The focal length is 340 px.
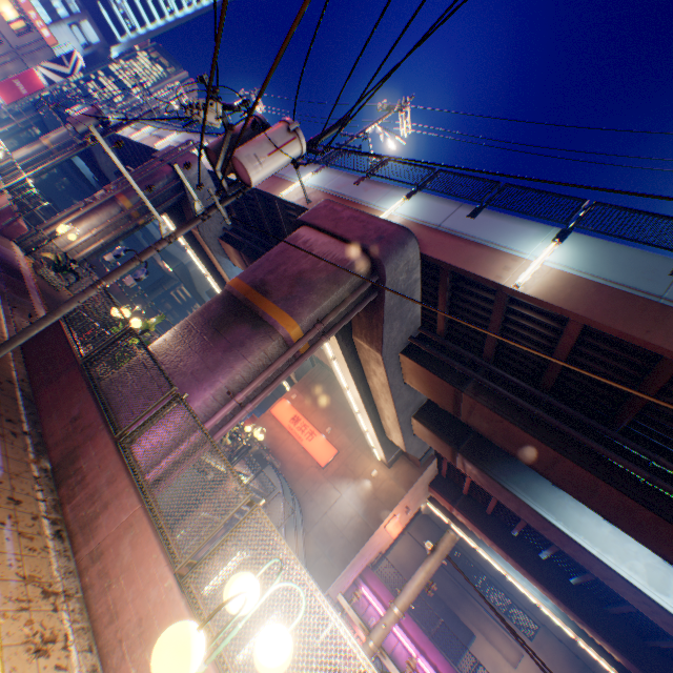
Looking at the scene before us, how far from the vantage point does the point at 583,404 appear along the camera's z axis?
945cm

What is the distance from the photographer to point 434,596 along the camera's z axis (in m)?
38.7

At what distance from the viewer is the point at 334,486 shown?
22.6 meters

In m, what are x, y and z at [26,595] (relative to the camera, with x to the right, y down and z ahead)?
(-3.32, 2.78, 3.61)

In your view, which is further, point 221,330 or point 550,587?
point 550,587

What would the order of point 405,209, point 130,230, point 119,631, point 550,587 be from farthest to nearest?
point 550,587, point 130,230, point 405,209, point 119,631

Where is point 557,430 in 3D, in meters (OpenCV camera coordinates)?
(6.11, 2.60, 9.28)

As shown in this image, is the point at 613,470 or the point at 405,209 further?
the point at 405,209

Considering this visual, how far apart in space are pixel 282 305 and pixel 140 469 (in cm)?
502

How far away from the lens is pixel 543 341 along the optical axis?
29.6 feet

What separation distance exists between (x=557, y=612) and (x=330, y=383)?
71.9 feet

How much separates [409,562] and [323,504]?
82.7 feet

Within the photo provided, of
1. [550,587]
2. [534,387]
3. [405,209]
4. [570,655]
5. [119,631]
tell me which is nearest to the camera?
[119,631]

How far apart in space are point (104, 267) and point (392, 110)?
29781 mm

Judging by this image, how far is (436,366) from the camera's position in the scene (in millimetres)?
11414

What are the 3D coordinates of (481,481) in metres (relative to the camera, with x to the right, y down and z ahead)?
(6.51, 6.51, 15.15)

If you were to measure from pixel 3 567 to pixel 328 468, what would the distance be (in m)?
21.1

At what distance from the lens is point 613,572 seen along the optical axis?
37.6ft

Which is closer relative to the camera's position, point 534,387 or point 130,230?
point 534,387

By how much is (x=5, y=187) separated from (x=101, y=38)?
203 feet

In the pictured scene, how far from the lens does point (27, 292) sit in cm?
1065

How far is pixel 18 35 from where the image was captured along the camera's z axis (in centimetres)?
3316

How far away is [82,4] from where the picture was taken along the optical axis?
2077 inches
